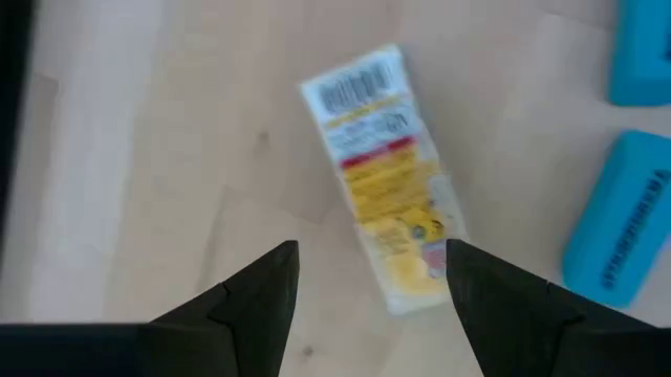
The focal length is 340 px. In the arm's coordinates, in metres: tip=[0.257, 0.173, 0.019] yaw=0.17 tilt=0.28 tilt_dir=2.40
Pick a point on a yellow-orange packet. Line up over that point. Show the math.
Yellow-orange packet: at (383, 179)
Where the gripper would land: (373, 236)
Offset right in the picture ≈ 0.003 m
Offset up in the picture ≈ 0.022 m
Picture right, in the arm's axes = (cos(yaw), sin(yaw)) = (cos(0.17), sin(0.17)) = (0.986, 0.169)
Picture up, in the arm's axes = (-sin(yaw), cos(yaw)) = (-0.169, 0.986)
Move = offset right · picture right + offset up · picture up = 0.003 · (0.986, 0.169) + 0.022 · (-0.169, 0.986) = (-0.001, 0.022) m
New position = tip + move = (0.257, 0.173) + (-0.001, 0.022) = (0.256, 0.195) m
Length of the move = √((-0.001)² + 0.022²) = 0.022 m
Lined up already (within 0.02 m)? 0.022 ≥ 0.02, so no
